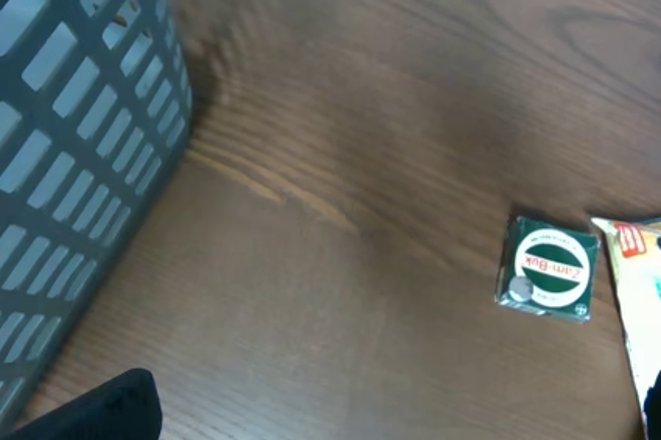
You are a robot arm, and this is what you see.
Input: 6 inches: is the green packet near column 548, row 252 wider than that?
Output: no
